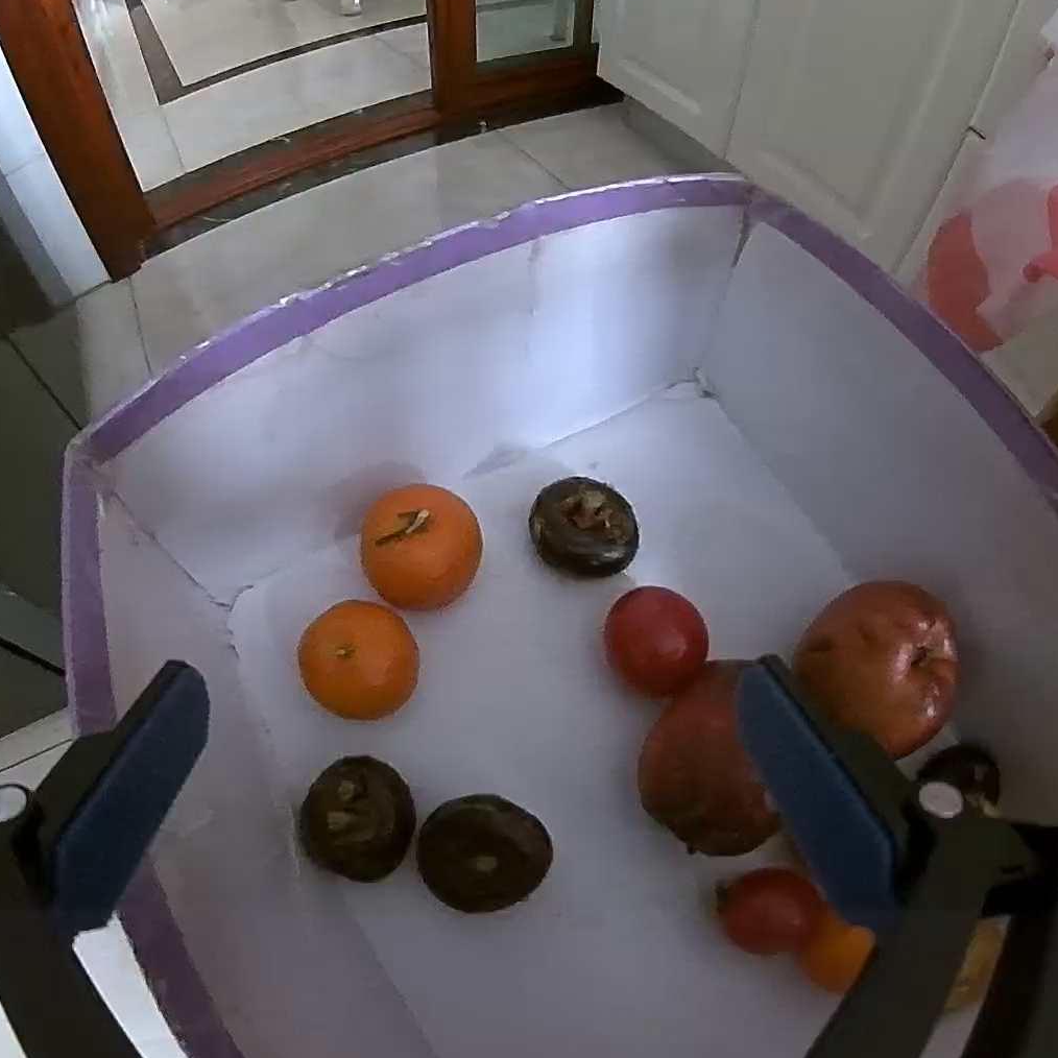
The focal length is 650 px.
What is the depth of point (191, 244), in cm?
105.8
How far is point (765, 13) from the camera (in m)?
0.708
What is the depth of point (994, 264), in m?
0.138
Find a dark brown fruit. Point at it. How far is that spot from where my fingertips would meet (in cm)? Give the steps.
Where the fingertips would meet: pixel (473, 655), depth ~ 13.1 cm
Dark brown fruit: pixel (583, 527), depth ~ 23.1 cm
Ahead = object depth - fingertip depth = 23.1 - 13.1 = 10.0 cm
Right of the fingertips ~ 4.0 cm
Down from the fingertips ~ -2.0 cm
Total distance = sqrt(ahead**2 + right**2 + down**2) = sqrt(10.0**2 + 4.0**2 + (-2.0)**2) = 11.0 cm
